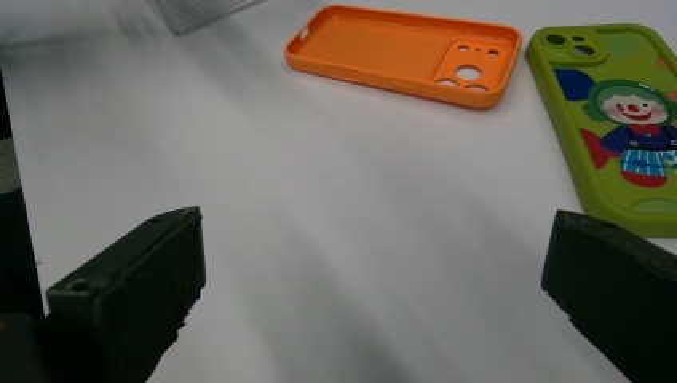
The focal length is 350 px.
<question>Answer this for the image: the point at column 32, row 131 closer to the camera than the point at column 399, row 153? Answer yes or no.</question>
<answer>No.</answer>
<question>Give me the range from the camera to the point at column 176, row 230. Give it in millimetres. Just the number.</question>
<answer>68</answer>
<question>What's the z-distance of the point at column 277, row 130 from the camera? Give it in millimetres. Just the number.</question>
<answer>220</answer>
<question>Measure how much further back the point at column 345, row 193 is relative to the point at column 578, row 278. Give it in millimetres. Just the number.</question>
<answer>112</answer>
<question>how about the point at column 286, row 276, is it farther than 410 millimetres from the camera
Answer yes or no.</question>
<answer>No.</answer>
